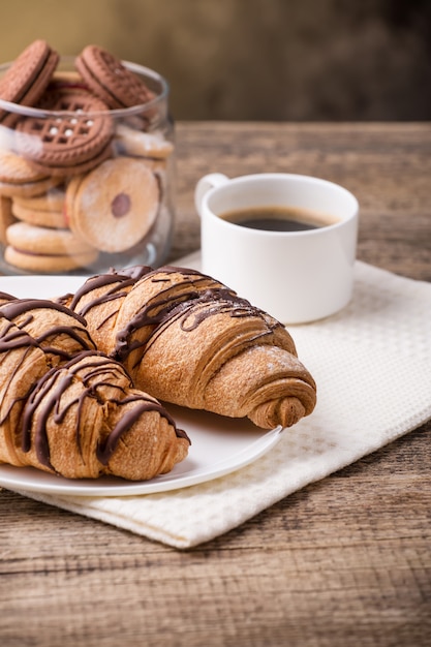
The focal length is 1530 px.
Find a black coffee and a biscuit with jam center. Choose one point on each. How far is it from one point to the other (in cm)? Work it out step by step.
Black coffee: at (278, 218), depth ≈ 90.7 cm
Biscuit with jam center: at (113, 204), depth ≈ 87.4 cm
Gap in the image plane ≈ 9.6 cm
Depth gap = 90.7 − 87.4 = 3.3 cm
Distance = √(gap in the image plane² + depth gap²) = √(9.6² + 3.3²) = 10.2 cm
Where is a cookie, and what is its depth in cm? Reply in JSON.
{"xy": [66, 133], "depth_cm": 85.9}
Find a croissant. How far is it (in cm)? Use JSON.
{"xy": [196, 344], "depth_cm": 73.3}
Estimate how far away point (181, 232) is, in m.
0.99
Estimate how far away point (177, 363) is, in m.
0.74
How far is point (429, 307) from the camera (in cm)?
88.8
